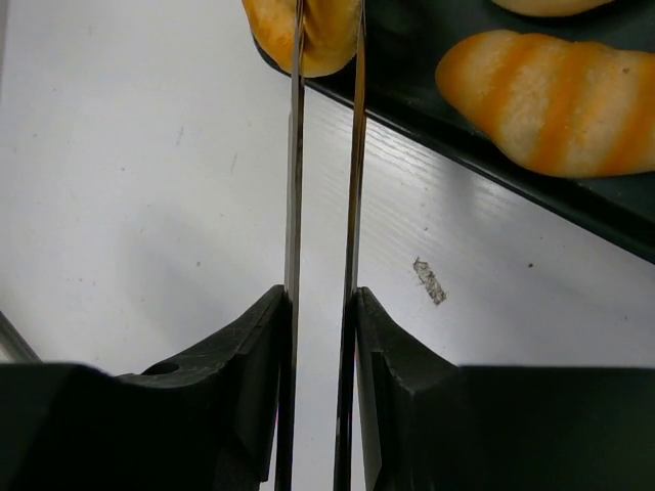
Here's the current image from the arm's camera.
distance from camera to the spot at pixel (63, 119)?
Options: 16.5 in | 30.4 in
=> 16.5 in
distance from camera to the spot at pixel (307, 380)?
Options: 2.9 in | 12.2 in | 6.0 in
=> 12.2 in
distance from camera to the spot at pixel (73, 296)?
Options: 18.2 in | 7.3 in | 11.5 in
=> 18.2 in
